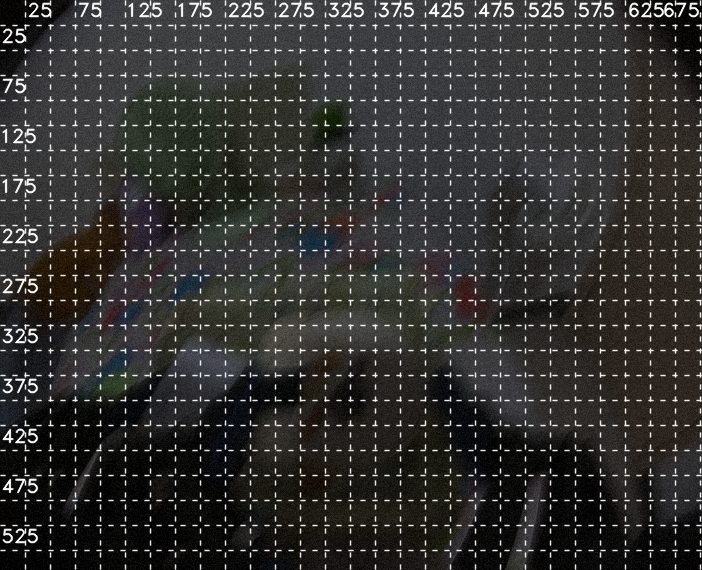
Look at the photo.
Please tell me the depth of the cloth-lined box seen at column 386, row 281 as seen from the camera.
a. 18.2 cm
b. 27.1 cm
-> a.
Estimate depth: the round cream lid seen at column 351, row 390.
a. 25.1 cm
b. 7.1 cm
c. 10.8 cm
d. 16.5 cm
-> c.
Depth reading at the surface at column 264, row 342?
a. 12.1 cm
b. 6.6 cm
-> a.
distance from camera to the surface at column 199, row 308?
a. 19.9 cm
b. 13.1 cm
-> a.
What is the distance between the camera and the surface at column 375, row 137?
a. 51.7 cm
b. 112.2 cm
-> a.
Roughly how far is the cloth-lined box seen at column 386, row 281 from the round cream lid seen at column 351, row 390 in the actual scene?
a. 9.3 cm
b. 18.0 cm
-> a.
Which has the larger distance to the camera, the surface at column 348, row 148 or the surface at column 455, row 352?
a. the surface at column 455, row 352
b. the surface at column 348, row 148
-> b.
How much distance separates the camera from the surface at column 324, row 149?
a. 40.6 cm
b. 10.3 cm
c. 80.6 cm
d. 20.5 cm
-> a.
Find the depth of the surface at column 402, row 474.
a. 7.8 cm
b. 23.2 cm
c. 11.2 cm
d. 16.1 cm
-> d.
